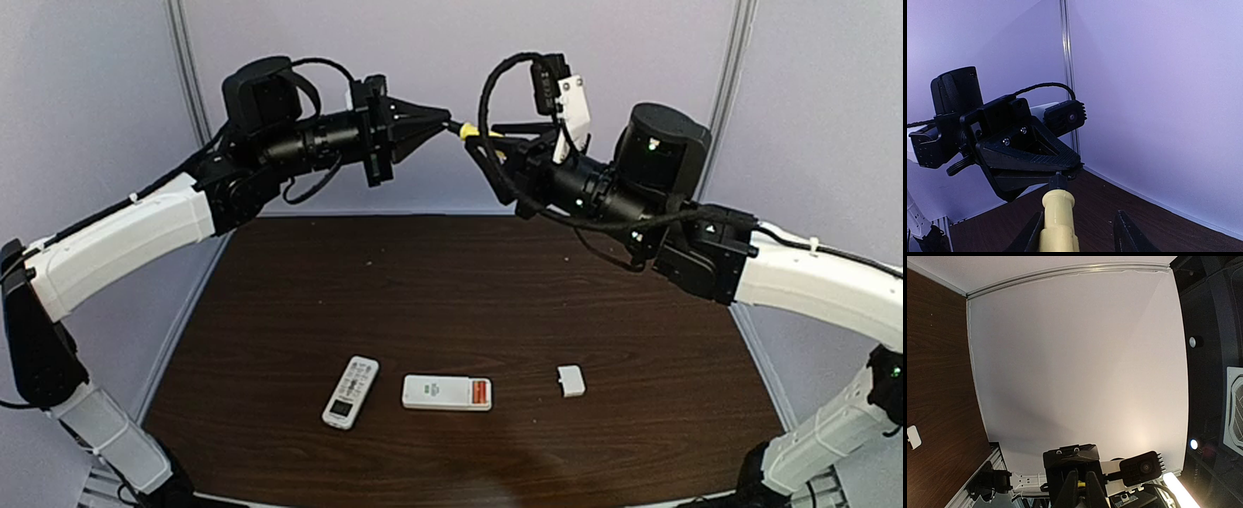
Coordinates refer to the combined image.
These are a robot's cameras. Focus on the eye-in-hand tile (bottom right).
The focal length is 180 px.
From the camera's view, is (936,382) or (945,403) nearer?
(936,382)

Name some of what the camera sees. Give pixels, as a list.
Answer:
- cover (914, 437)

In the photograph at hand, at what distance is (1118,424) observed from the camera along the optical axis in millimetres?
748

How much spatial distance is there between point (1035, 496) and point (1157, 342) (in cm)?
95.0

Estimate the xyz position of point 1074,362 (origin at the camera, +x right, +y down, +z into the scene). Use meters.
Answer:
(-0.020, -0.099, 0.708)

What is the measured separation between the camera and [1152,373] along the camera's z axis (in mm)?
718

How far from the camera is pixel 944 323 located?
1.546 feet

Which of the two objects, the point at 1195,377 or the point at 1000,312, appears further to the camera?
the point at 1195,377

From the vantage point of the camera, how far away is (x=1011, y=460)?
2.530 ft

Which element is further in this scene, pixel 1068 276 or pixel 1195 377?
pixel 1195 377

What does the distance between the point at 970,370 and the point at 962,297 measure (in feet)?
1.047

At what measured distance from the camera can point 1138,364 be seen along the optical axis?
28.03 inches

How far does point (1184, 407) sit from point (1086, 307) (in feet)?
2.090

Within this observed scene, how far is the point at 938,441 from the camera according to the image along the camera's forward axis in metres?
0.392

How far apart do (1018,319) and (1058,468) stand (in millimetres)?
658

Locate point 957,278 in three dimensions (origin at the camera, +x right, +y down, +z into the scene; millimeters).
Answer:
(-469, -417, 479)

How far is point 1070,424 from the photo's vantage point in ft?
2.446

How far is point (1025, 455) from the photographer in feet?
2.516
